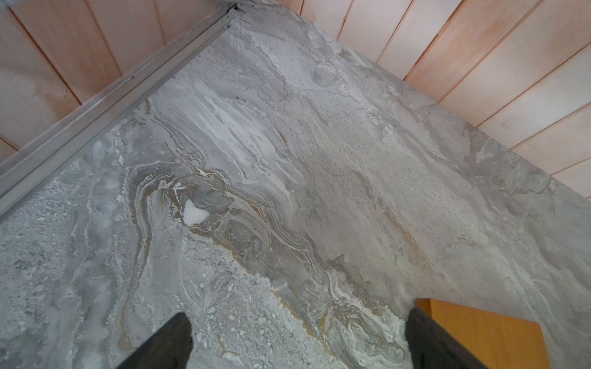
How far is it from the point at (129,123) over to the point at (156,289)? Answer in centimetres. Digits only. 13.9
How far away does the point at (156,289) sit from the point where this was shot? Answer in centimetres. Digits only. 16.2
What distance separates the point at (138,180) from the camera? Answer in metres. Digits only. 0.190
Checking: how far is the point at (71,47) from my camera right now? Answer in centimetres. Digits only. 22.3
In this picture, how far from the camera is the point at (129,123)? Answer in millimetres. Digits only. 209
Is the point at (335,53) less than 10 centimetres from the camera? No.
